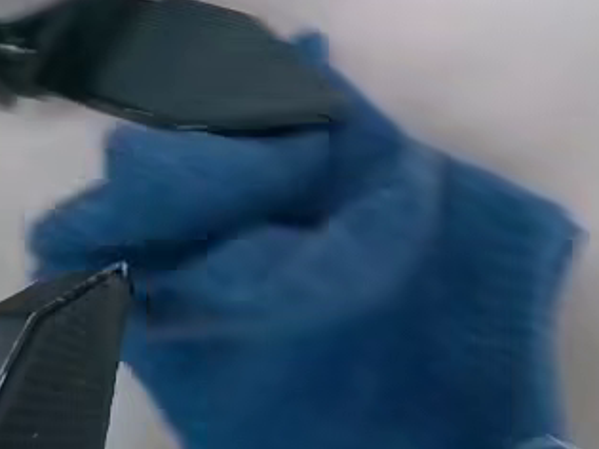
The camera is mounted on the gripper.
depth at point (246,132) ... 0.139 meters
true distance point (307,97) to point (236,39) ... 0.022 meters
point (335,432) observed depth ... 0.127 meters
